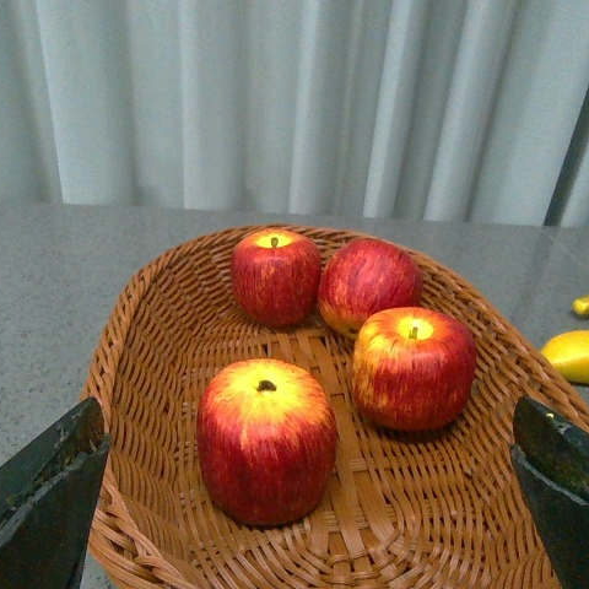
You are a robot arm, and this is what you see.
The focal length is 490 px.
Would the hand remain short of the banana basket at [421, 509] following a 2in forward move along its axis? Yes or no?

yes

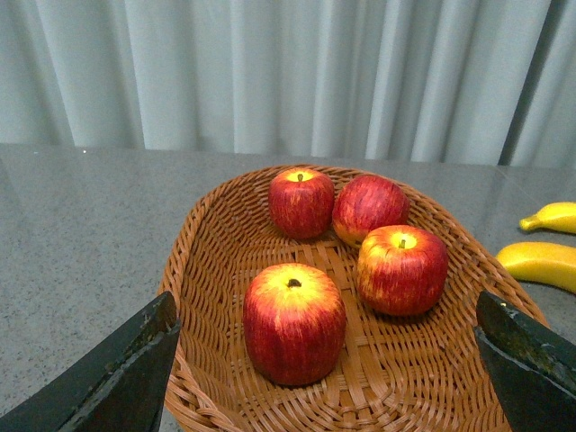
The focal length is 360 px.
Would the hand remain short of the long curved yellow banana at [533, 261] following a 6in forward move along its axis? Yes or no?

yes

